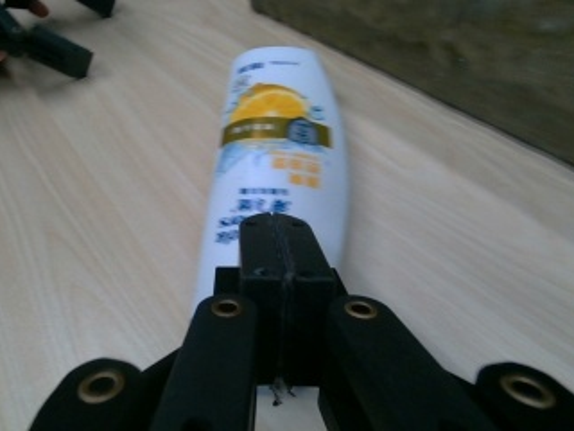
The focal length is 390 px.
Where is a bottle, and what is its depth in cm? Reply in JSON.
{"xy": [275, 151], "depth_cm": 16.7}
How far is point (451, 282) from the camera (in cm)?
15.6
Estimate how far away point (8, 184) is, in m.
0.242
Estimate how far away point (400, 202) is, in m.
0.180
